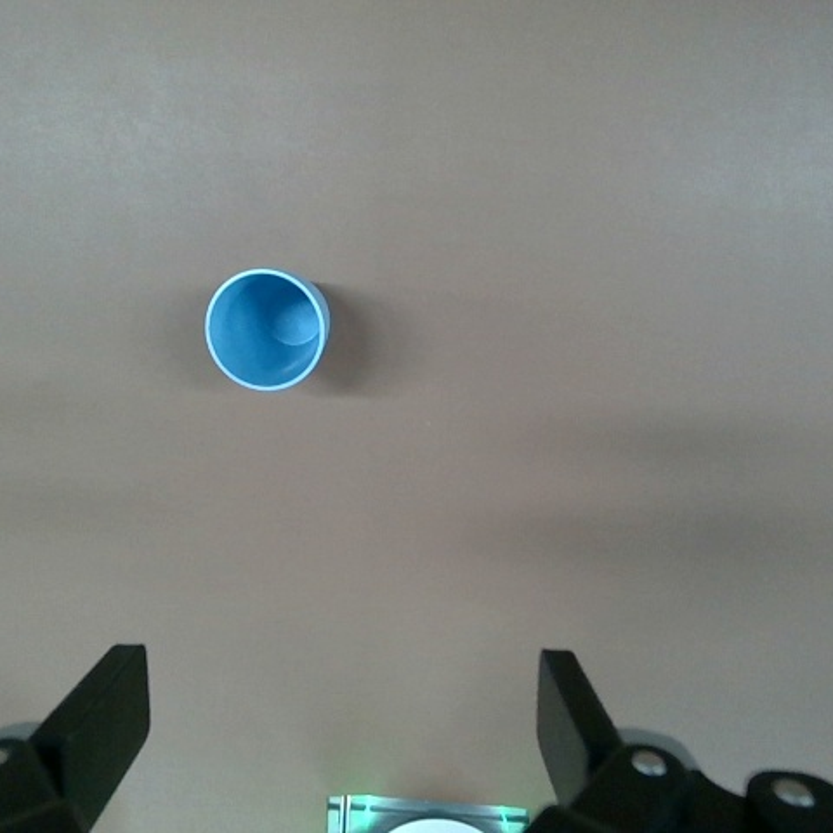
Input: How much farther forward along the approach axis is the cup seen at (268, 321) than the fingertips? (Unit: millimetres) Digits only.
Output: 384
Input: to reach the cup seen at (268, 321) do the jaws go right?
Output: no
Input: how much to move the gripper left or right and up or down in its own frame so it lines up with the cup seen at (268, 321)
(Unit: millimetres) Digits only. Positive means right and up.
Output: (-85, 93)
